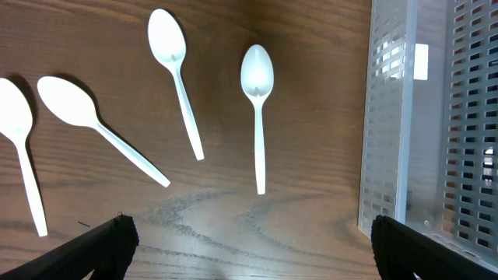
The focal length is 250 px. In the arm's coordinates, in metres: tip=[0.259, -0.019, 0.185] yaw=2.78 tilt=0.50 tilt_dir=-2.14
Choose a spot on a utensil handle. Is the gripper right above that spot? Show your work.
Utensil handle: at (135, 158)
Spot straight below the gripper: (229, 175)
Gap right in the picture ≈ -0.105 m
Gap up in the picture ≈ 0.019 m
Picture right, in the arm's axes = (cos(yaw), sin(yaw)) = (cos(2.78), sin(2.78)) = (-0.935, 0.354)
Picture up, in the arm's axes = (-sin(yaw), cos(yaw)) = (-0.354, -0.935)
Move = gap right · picture right + gap up · picture up = -0.105 · (-0.935, 0.354) + 0.019 · (-0.354, -0.935) = (0.091, -0.055) m
Goal = tip + move = (0.259, -0.019) + (0.091, -0.055) = (0.350, -0.074) m
Distance to move = √(0.091² + (-0.055)²) = 0.106 m
Lined up (within 0.02 m)? 0.106 ≥ 0.02, so no
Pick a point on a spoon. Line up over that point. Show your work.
Spoon: at (68, 101)
Spot straight below the gripper: (229, 175)
Gap right in the picture ≈ -0.174 m
Gap up in the picture ≈ 0.079 m
Picture right, in the arm's axes = (cos(yaw), sin(yaw)) = (cos(2.78), sin(2.78)) = (-0.935, 0.354)
Picture up, in the arm's axes = (-sin(yaw), cos(yaw)) = (-0.354, -0.935)
Move = gap right · picture right + gap up · picture up = -0.174 · (-0.935, 0.354) + 0.079 · (-0.354, -0.935) = (0.135, -0.135) m
Goal = tip + move = (0.259, -0.019) + (0.135, -0.135) = (0.394, -0.154) m
Distance to move = √(0.135² + (-0.135)²) = 0.191 m
Lined up before the move (within 0.02 m)? 0.191 ≥ 0.02, so no
